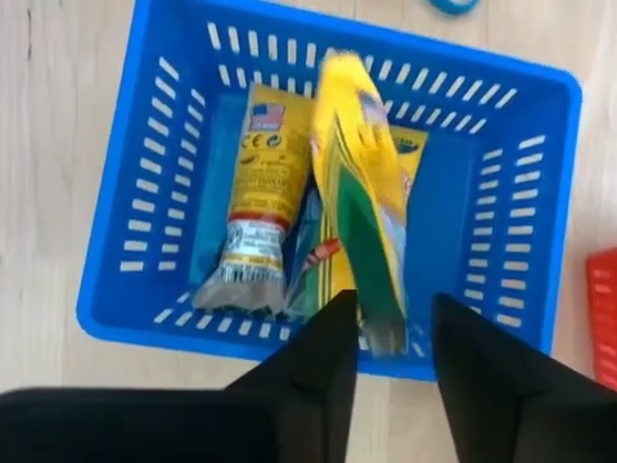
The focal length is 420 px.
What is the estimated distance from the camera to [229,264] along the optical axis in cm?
17.0

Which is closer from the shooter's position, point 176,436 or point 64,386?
point 176,436

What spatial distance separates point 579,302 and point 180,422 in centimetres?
22.1

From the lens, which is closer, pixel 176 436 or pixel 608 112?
pixel 176 436

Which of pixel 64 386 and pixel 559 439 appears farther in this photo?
pixel 64 386

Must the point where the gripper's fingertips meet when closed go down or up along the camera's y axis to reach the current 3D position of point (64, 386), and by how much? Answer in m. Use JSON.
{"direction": "down", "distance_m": 0.046}

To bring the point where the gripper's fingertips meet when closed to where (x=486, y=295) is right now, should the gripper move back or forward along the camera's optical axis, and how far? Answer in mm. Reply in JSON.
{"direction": "forward", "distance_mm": 78}

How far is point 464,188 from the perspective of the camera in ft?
0.686

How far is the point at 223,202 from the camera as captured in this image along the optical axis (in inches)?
7.81

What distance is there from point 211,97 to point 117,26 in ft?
0.173

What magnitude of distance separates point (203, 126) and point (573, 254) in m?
0.192

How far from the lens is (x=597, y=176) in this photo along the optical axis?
200 mm

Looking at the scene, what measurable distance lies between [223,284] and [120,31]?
0.420 feet

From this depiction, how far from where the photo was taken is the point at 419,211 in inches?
8.21

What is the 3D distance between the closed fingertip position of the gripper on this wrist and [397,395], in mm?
117

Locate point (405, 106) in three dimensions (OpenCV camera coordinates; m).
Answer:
(0.045, -0.058, 0.188)

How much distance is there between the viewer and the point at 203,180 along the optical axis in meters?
0.200

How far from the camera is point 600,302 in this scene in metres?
0.197

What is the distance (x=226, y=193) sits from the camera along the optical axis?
198mm

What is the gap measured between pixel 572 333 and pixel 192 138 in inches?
8.18

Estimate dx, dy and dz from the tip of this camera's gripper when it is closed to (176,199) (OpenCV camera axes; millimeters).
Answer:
(-78, -34, 80)

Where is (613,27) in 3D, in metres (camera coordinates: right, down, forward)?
(0.163, -0.109, 0.206)

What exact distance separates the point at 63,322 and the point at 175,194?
7.4 cm

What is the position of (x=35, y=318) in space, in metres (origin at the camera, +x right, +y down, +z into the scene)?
(-0.117, 0.037, 0.190)

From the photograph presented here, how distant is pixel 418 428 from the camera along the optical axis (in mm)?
203
